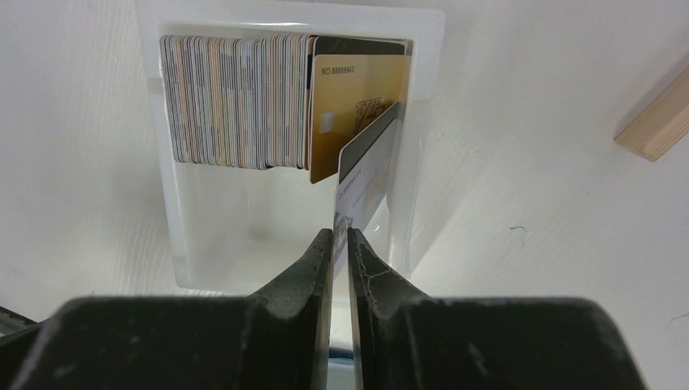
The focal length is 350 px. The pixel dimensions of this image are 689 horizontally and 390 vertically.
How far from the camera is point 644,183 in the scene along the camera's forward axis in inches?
8.41

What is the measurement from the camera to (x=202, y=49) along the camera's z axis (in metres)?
0.138

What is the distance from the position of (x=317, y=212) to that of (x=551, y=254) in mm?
165

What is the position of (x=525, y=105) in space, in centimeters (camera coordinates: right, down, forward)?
(10.7, -5.3, 20.4)

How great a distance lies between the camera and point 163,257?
0.285 m

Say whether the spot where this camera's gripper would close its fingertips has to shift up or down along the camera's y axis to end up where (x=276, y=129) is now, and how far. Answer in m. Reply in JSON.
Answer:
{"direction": "up", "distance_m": 0.044}

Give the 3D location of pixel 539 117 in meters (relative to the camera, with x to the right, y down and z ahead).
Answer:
(0.116, -0.047, 0.206)

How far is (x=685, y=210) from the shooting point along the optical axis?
21.7 centimetres

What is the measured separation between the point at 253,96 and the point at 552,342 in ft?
0.442

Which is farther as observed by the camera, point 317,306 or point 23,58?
point 23,58

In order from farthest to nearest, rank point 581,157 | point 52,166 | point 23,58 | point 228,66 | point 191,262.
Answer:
point 52,166, point 23,58, point 581,157, point 191,262, point 228,66

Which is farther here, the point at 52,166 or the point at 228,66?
the point at 52,166

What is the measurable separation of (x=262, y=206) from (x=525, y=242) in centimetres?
18.5

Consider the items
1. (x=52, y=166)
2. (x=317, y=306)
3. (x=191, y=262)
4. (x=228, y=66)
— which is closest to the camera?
(x=317, y=306)

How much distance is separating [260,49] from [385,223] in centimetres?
14.8

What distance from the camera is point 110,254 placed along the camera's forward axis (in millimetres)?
291

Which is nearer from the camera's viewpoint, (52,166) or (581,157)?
(581,157)

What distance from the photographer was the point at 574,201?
0.732ft

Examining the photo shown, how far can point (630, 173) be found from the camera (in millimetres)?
212

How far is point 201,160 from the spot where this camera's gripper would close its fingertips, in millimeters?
71

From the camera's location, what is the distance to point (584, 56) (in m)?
0.191

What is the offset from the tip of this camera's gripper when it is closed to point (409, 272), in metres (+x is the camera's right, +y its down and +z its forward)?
(0.051, 0.039, 0.108)

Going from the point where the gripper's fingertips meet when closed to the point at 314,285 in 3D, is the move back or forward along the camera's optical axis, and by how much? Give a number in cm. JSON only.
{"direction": "back", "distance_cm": 6.2}

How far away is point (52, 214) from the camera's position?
11.09 inches

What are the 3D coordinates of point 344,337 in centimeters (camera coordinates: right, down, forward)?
(0.2, 11.8, 29.3)

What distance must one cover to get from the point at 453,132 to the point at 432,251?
8.6 cm
